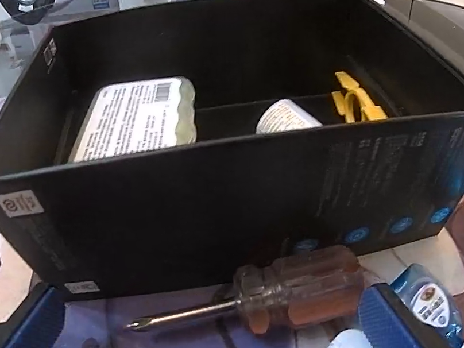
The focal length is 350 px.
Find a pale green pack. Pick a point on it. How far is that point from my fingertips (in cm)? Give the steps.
Where the fingertips would meet: at (212, 275), depth ≈ 13.1 cm
Pale green pack: at (138, 118), depth ≈ 15.3 cm
Ahead = object depth − fingertip depth = 15.3 − 13.1 = 2.2 cm
Right of the fingertips ≈ -3.3 cm
Down from the fingertips ≈ -6.4 cm
Straight-line distance = √(ahead² + right² + down²) = √(2.2² + (-3.3)² + (-6.4)²) = 7.5 cm
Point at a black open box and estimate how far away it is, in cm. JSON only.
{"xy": [244, 198], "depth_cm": 10.0}
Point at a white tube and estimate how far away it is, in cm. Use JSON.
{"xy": [287, 116], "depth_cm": 17.1}
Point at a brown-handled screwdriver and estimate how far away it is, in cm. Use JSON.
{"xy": [273, 296], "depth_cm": 11.2}
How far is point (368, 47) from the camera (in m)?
0.170
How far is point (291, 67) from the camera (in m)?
0.198
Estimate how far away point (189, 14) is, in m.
0.167
